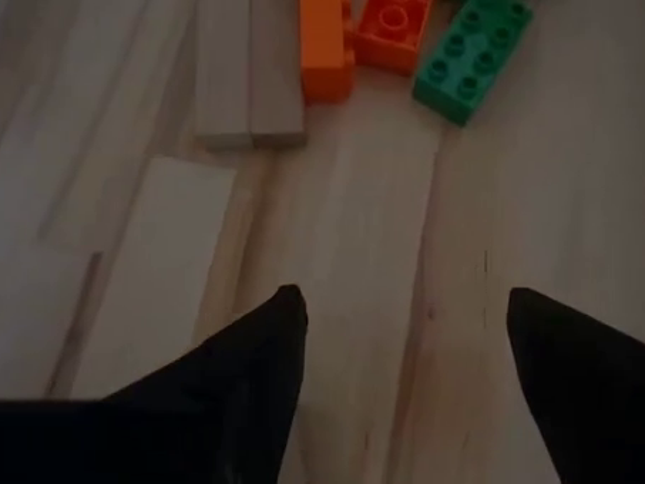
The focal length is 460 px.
Q1. fingers to the green brick @ <456, 77> how far
A) 670 mm B) 312 mm C) 1437 mm D) 145 mm
A1. D)

Q2. How far do I shift left or right to line up with the plain tan wooden block @ <224, 9>?
A) 84 mm right B) 84 mm left
A2. B)

Q3. in gripper frame, up/down to the plain tan wooden block @ <224, 9>?
A) 82 mm up B) 82 mm down
A3. A)

Q4. fingertips to the plain tan wooden block @ <224, 9>, forward component along the approach axis only?
A) 40 mm B) 20 mm C) 154 mm D) 78 mm
A4. C)

